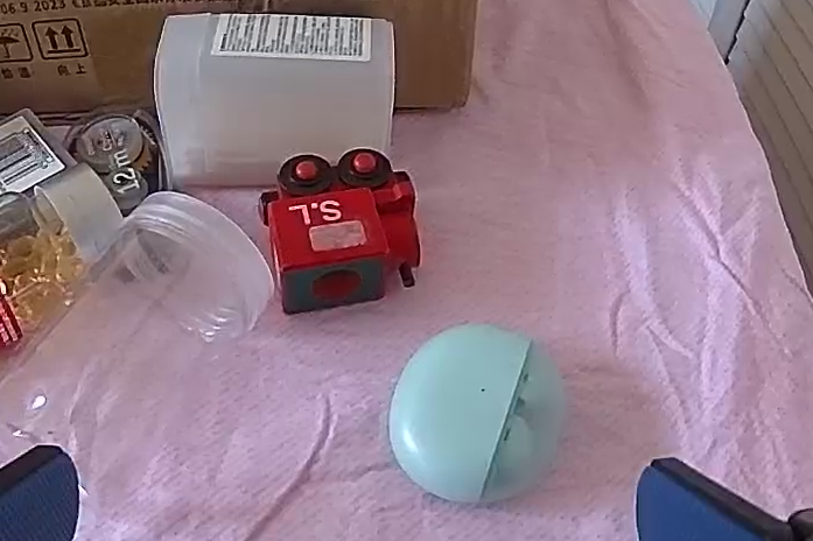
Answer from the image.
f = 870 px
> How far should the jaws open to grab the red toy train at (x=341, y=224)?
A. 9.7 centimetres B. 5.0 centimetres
B. 5.0 centimetres
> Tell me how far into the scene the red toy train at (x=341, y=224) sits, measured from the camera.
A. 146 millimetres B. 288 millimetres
B. 288 millimetres
